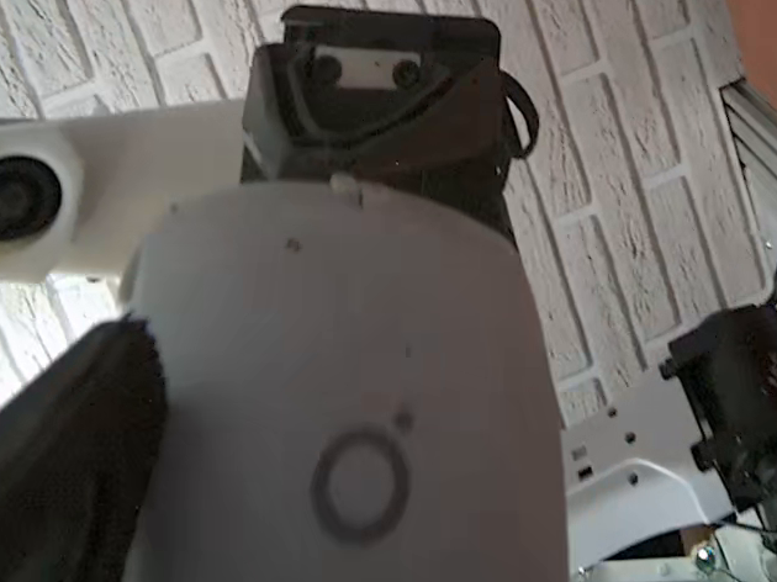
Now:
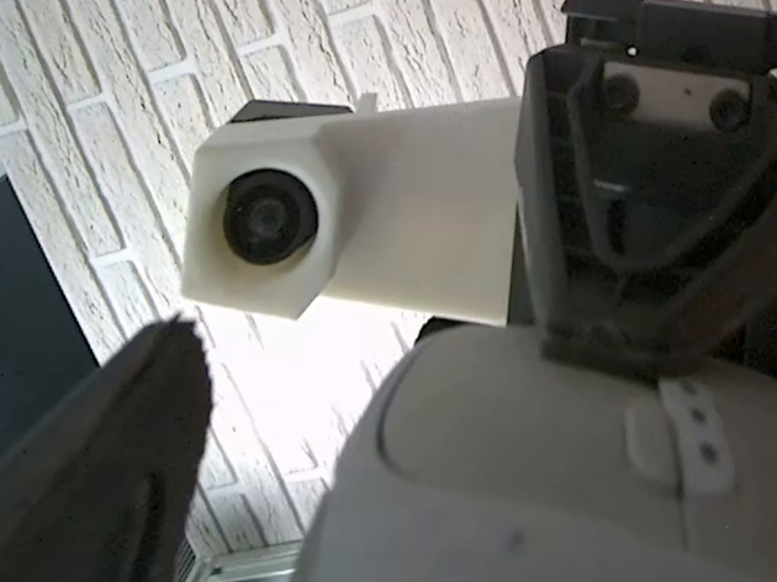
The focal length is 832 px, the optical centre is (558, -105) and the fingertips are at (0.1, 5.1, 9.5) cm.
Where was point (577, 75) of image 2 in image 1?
[294, 54]
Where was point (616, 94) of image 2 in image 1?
[324, 68]
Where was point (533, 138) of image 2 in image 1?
[256, 92]
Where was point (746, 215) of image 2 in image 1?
[410, 116]
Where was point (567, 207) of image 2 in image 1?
[290, 121]
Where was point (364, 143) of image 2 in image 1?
[105, 137]
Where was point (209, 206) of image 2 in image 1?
out of view
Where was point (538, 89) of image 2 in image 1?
[264, 67]
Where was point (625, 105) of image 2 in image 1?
[332, 76]
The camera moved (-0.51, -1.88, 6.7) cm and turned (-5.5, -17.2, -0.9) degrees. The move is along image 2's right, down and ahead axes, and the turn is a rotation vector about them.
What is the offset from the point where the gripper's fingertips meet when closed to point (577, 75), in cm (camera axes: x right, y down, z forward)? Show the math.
In image 1: (294, 54)
Lens distortion: small
Without the rotation = (294, 54) rotated by (5.5, 17.2, 0.9) degrees = (552, -36)
Disparity in y = -36 − 75 = -111 px
Pixels from centre = -36 − (-105) = 69 px
Depth = (focal length × move down − pixels from centre × move ahead) / disparity = (832 × (-1.88) − 69 × 6.7) / (-111) = (-1564.16 − 462.3) / (-111) = -2026.46 / (-111) = 18.3 cm
Right of the camera ≈ 0.4 cm
Down from the camera ≈ 3.7 cm
From the fingertips = (right, down, depth) − fingertips = (0.4, 3.7, 18.3) − (0.1, 5.1, 9.5) = (0.3, -1.4, 8.8) cm
Would the fingertips close on that exact spot? no
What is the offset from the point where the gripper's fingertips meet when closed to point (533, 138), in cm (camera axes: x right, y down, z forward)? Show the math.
In image 1: (256, 92)
Lens distortion: small
Without the rotation = (256, 92) rotated by (5.5, 17.2, 0.9) degrees = (519, -3)
Disparity in y = -3 − 138 = -141 px
Pixels from centre = -3 − (-105) = 102 px
Depth = (focal length × move down − pixels from centre × move ahead) / disparity = (832 × (-1.88) − 102 × 6.7) / (-141) = (-1564.16 − 683.4) / (-141) = -2247.56 / (-141) = 15.9 cm
Right of the camera ≈ -0.5 cm
Down from the camera ≈ 4.3 cm
From the fingertips = (right, down, depth) − fingertips = (-0.5, 4.3, 15.9) − (0.1, 5.1, 9.5) = (-0.6, -0.8, 6.4) cm
Would the fingertips close on that exact spot? no
